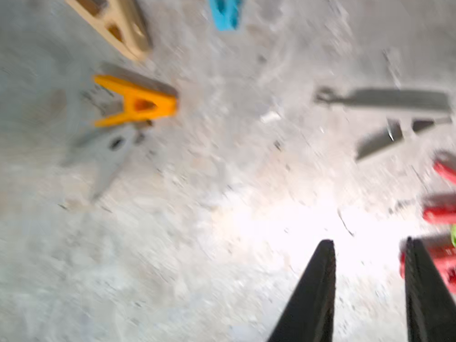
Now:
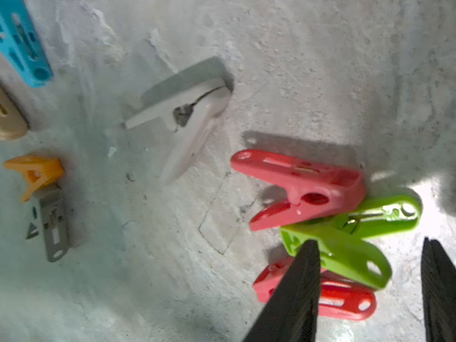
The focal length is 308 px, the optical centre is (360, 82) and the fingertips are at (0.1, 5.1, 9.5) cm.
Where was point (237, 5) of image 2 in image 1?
out of view
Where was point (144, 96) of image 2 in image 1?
[353, 91]
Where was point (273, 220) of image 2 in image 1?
[455, 218]
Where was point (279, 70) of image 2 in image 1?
out of view
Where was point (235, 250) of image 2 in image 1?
[369, 234]
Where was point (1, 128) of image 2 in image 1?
[136, 46]
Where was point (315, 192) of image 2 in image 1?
out of view
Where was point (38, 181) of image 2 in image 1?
[144, 111]
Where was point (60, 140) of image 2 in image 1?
[195, 82]
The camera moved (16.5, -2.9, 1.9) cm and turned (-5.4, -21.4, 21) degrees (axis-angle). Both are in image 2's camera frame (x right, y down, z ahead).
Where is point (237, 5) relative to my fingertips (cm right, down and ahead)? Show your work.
Same point in image 1: out of view, so can't triangulate
Depth by eye ≈ 12.0 cm
Right of the camera ≈ -4.8 cm
Down from the camera ≈ -2.8 cm
From the fingertips = (right, down, depth) - fingertips = (-4.8, -2.8, 12.0) - (0.1, 5.1, 9.5) = (-4.9, -7.9, 2.5) cm
Between the fingers? no
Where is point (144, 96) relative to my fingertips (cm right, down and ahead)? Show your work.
Same point in image 1: (353, 91)
Lens distortion: small
Corrected for the turn = (353, 91) rotated by (5.4, 21.4, -21) degrees = (469, 42)
Shift in x = 469 - 144 = 325 px
Pixels from centre = 469 - 360 = 109 px
Depth = (focal length · move right - pixels from centre · move ahead) / shift = (308 · 16.5 - 109 · 1.9) / 325 = (5082 - 207.1) / 325 = 4874.9 / 325 = 15.0 cm
Right of the camera = (x - centre x) · depth / focal length = (144 - 360) · 15.0 / 308 = -10.5 cm
Down from the camera = (y - centre y) · depth / focal length = (96 - 82) · 15.0 / 308 = 0.7 cm
From the fingertips = (right, down, depth) - fingertips = (-10.5, 0.7, 15.0) - (0.1, 5.1, 9.5) = (-10.6, -4.4, 5.5) cm
Between the fingers? no
